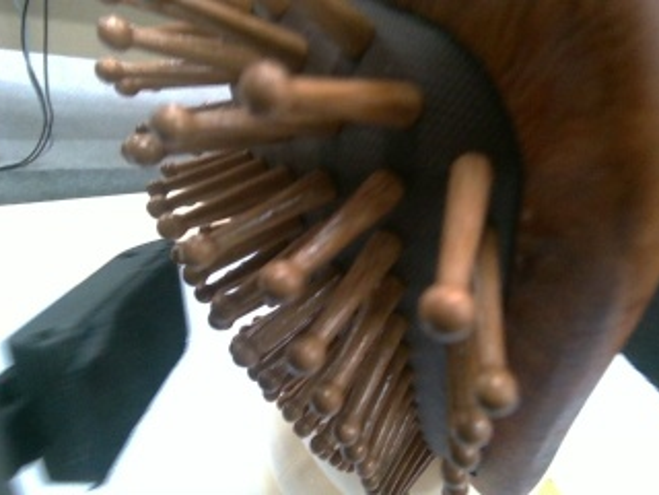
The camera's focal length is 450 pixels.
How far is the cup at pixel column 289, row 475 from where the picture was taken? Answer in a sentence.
From the lens, the cup at pixel column 289, row 475 is about 15 centimeters away.
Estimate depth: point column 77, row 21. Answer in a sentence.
Seen from the camera, point column 77, row 21 lies at a depth of 116 centimeters.
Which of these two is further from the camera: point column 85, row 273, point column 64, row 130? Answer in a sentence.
Between point column 64, row 130 and point column 85, row 273, the one that lies farther from the camera is point column 64, row 130.
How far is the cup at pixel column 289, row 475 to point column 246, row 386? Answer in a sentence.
The 3D distance between the cup at pixel column 289, row 475 and point column 246, row 386 comes to 9 centimeters.
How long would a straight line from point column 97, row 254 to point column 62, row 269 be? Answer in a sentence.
The distance of point column 97, row 254 from point column 62, row 269 is about 2 centimeters.
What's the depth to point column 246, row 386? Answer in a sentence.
The camera sees point column 246, row 386 at a depth of 23 centimeters.
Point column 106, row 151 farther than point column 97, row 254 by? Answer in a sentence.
Relative to point column 97, row 254, point column 106, row 151 is further back by 121 centimeters.
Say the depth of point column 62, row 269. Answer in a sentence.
From the look of it, point column 62, row 269 is 26 centimeters from the camera.
